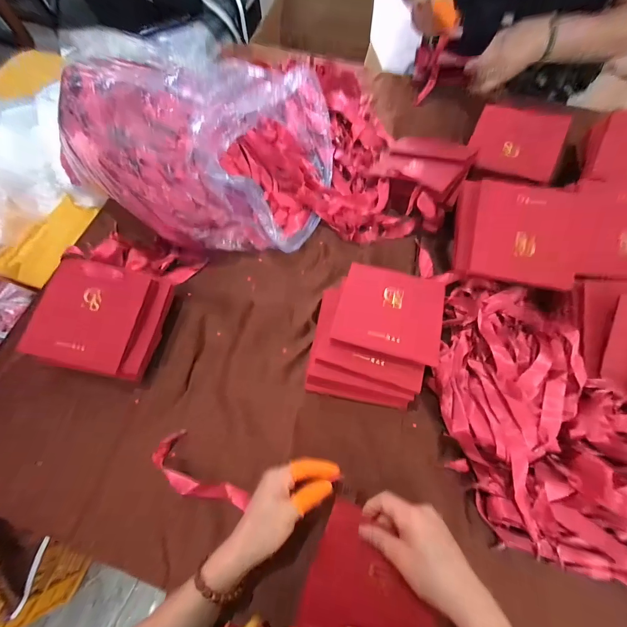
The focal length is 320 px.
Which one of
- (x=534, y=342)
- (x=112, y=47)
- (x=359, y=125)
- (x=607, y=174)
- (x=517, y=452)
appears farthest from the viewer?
(x=112, y=47)

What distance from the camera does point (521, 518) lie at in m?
0.36

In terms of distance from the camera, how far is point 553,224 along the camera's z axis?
45.3 cm

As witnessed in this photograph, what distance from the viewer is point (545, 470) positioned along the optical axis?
38.0 cm

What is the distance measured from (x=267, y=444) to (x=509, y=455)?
29.1 cm

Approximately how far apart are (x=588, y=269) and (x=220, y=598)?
58.2cm

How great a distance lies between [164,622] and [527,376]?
461mm

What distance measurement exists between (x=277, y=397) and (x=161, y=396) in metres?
0.16

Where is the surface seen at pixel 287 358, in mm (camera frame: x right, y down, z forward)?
(-37, 66, 463)

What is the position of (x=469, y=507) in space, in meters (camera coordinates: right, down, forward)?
(0.190, 0.237, 0.392)

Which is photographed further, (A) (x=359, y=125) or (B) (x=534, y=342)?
(A) (x=359, y=125)

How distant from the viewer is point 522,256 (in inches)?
17.45

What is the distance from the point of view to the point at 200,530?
381mm

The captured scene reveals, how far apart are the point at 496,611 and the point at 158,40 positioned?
126.2 centimetres

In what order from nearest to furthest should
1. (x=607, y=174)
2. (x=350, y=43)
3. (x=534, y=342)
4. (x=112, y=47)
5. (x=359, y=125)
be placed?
(x=534, y=342), (x=607, y=174), (x=359, y=125), (x=112, y=47), (x=350, y=43)

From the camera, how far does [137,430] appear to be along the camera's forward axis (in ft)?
1.39

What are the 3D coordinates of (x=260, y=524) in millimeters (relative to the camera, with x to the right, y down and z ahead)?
(-53, 208, 317)

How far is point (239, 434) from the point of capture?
1.406 ft

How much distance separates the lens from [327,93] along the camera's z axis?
62.2cm

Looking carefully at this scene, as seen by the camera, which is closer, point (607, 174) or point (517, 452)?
point (517, 452)

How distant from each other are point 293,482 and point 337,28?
4.887 feet

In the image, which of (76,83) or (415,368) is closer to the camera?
(415,368)

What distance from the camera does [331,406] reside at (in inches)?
17.10
